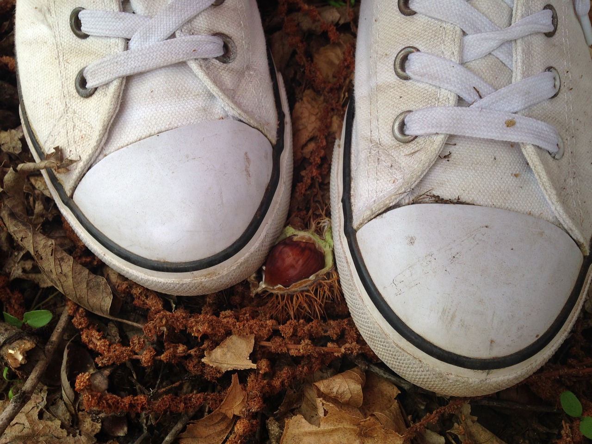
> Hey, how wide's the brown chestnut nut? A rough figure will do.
Roughly 19 millimeters
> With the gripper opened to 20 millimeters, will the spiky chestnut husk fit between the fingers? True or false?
False
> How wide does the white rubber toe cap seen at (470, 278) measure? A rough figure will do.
Roughly 75 millimeters
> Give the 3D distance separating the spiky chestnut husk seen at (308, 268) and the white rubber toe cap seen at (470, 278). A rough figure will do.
Roughly 72 millimeters
